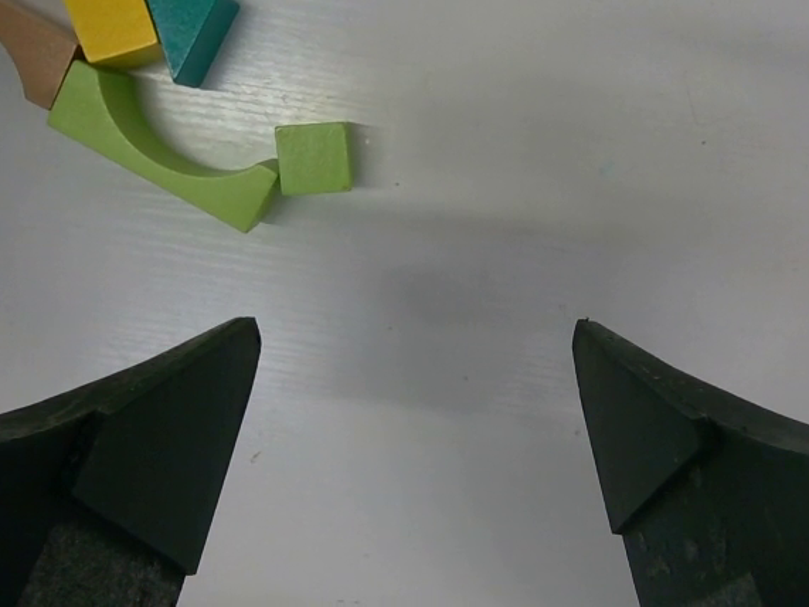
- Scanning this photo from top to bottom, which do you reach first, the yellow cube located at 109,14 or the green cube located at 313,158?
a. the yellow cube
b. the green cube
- a
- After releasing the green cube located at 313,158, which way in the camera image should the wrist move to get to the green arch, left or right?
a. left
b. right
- a
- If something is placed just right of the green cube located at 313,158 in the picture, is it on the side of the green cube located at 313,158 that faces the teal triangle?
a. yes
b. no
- b
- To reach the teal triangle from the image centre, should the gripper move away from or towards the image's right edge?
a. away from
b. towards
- a
